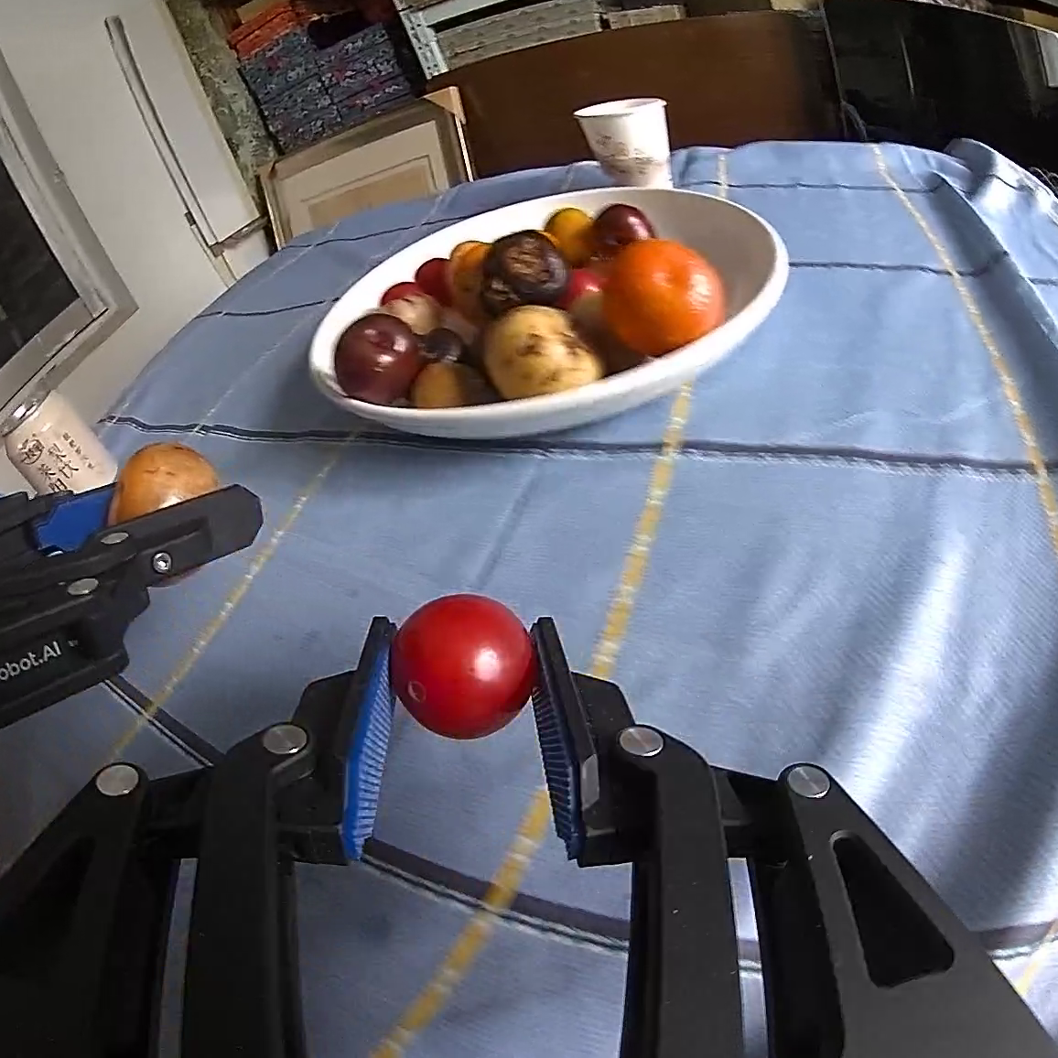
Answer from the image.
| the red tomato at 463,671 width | 2.9 cm. |
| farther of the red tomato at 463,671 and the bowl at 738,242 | The bowl. |
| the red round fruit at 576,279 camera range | 25.3 cm. |
